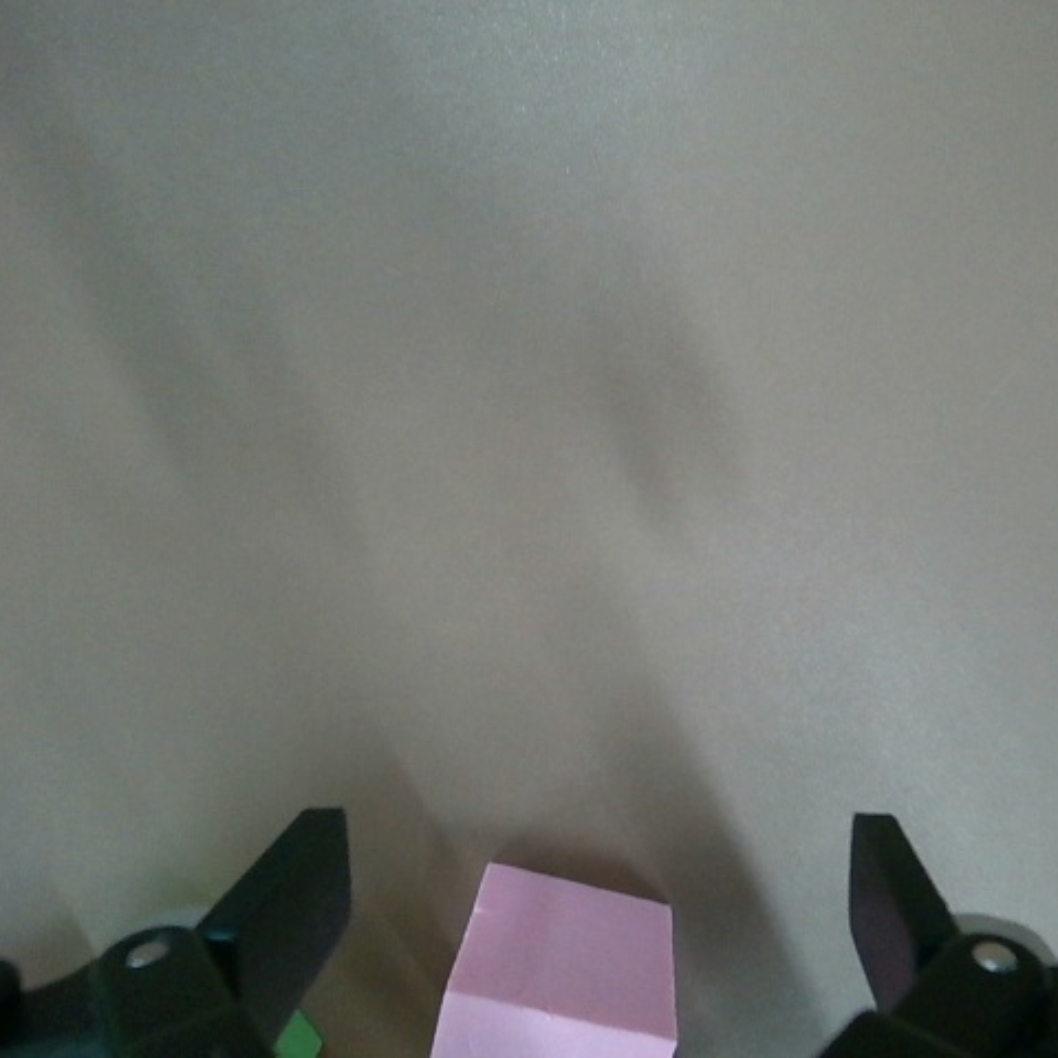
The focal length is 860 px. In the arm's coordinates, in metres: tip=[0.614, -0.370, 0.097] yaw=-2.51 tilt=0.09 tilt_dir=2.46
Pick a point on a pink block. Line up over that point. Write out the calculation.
Pink block: pixel (565, 968)
Going straight down, the gripper lands at: (612, 683)
Gap right in the image ≈ -0.014 m
Gap up in the image ≈ -0.070 m
Image right, in the arm's axes = (cos(yaw), sin(yaw)) = (cos(-2.51), sin(-2.51)) = (-0.807, -0.590)
Image up, in the arm's axes = (-sin(yaw), cos(yaw)) = (0.590, -0.807)
Move = gap right × image right + gap up × image up = -0.014 × (-0.807, -0.590) + (-0.070) × (0.590, -0.807) = (-0.030, 0.065) m
New position = tip + move = (0.614, -0.370) + (-0.030, 0.065) = (0.584, -0.305) m
Distance to move = √((-0.030)² + 0.065²) = 0.072 m
Lined up already (within 0.02 m)? 0.072 ≥ 0.02, so no
